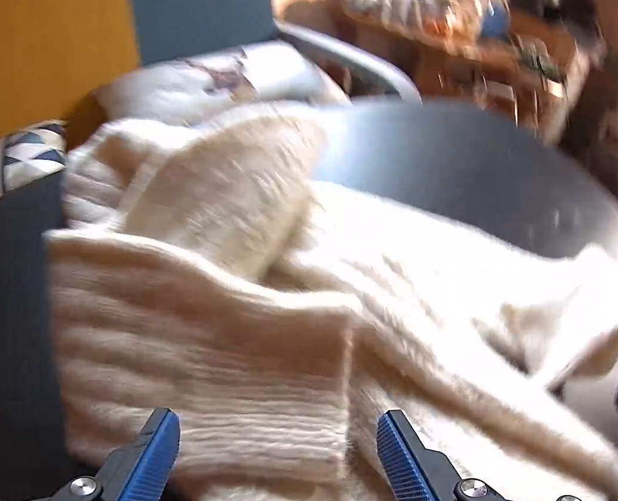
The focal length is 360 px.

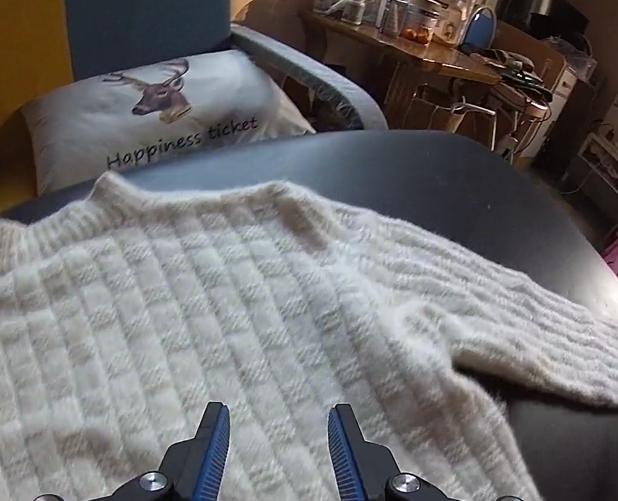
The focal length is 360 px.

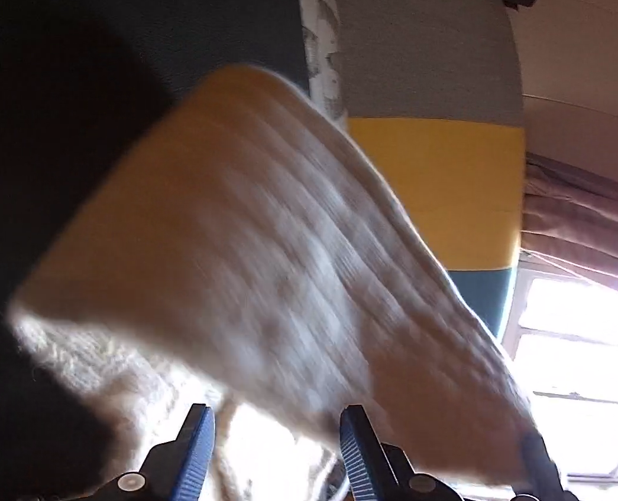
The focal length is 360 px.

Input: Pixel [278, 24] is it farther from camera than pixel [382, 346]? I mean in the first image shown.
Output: yes
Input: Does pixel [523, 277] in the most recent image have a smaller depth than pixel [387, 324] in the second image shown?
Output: no
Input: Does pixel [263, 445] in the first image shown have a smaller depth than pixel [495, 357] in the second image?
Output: yes
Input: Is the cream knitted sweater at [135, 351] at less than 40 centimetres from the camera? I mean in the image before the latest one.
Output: yes
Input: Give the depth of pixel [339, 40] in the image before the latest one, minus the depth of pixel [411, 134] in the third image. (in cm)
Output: 40.3 centimetres
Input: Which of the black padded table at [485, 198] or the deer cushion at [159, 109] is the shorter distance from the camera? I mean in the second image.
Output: the black padded table
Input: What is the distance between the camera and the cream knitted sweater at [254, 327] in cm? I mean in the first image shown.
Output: 15.8 centimetres
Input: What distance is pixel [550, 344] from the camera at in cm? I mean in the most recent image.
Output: 117.3 centimetres
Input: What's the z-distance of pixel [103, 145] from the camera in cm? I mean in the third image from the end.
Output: 28.9 centimetres
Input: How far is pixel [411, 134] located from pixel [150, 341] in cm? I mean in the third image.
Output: 77.9 centimetres
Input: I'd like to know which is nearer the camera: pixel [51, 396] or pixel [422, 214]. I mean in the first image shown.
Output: pixel [51, 396]
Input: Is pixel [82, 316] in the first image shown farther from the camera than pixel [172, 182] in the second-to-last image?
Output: no
